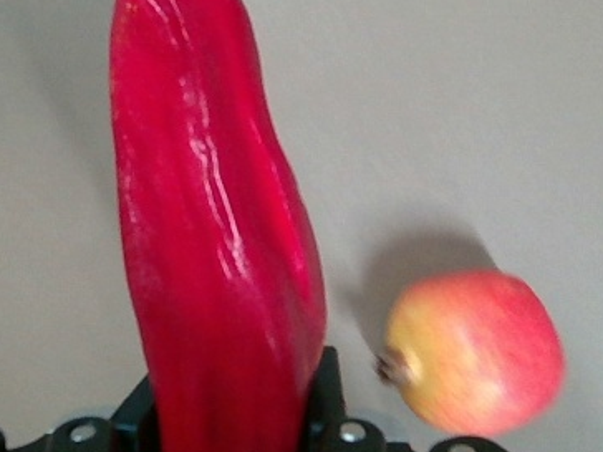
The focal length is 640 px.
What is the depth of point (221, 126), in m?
0.118
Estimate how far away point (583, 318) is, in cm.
34.0
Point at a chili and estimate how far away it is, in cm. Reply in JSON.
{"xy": [216, 242], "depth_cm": 11.5}
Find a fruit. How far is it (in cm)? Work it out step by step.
Location: (476, 353)
Edges: (385, 343), (563, 359)
Apparent size = sqrt((563 - 385)^2 + (359 - 343)^2) = 179 px
True size: about 7.8 cm
Depth = focal length * true size / apparent size = 640 * 7.8 / 179 = 27.9 cm
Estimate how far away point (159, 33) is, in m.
0.118
